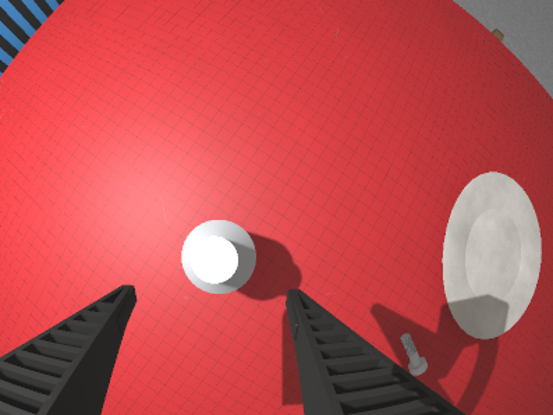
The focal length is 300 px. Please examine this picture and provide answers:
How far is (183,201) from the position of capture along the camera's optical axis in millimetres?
304

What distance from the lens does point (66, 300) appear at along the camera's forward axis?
0.27 m

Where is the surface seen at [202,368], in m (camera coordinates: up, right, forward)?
(-0.174, -0.075, 0.285)

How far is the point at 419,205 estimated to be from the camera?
13.23 inches

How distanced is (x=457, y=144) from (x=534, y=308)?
0.990 ft

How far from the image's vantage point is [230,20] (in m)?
0.34

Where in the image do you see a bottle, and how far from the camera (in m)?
(219, 256), 0.184 m

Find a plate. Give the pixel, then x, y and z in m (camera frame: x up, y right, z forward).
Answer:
[491,255], at (-0.064, 0.297, 0.339)

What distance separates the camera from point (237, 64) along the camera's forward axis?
330 mm

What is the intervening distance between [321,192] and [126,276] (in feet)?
0.75

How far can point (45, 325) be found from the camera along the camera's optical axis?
265 millimetres

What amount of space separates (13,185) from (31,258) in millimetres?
101

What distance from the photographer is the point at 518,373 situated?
33.4cm

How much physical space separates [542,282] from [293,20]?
0.56 meters

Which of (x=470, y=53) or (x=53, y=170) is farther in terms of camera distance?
(x=470, y=53)

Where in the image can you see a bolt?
(415, 362)

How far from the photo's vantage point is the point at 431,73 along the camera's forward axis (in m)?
0.36

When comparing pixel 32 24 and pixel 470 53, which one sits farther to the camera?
pixel 470 53

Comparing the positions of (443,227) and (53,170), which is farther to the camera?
(443,227)

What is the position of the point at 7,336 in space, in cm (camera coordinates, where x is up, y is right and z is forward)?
(-17.4, -34.4, 25.3)
